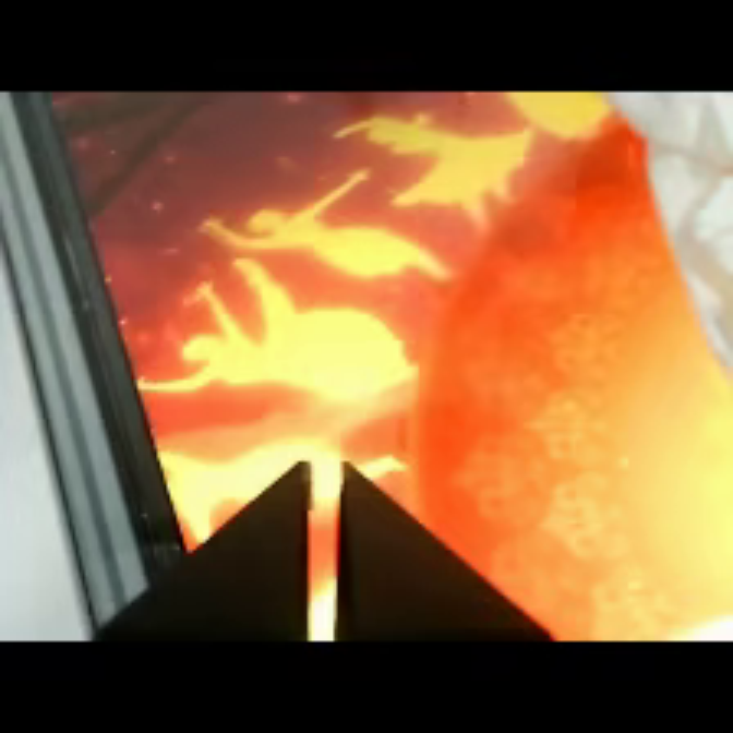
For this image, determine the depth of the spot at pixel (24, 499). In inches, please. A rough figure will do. 21
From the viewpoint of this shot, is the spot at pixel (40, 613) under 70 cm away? Yes
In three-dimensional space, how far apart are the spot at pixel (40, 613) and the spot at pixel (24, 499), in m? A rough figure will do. 0.08
